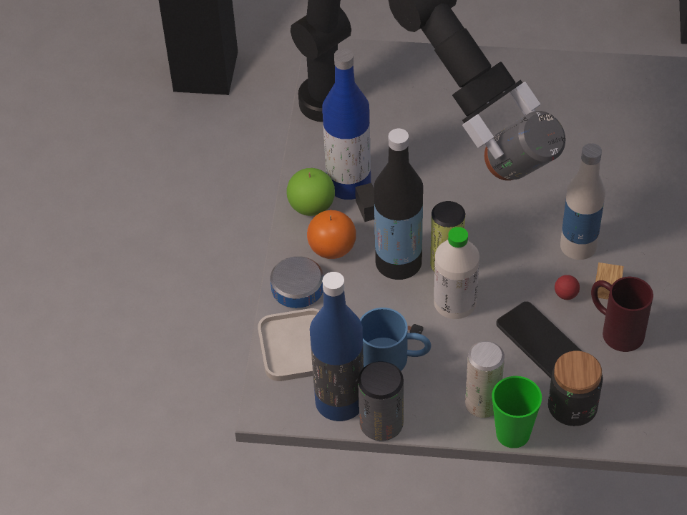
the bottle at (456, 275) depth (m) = 2.41
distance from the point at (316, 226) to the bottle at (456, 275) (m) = 0.26
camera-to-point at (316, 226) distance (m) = 2.53
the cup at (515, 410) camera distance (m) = 2.35
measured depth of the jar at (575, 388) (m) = 2.29
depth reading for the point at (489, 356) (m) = 2.29
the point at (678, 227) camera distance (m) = 2.60
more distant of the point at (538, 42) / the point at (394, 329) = point at (538, 42)
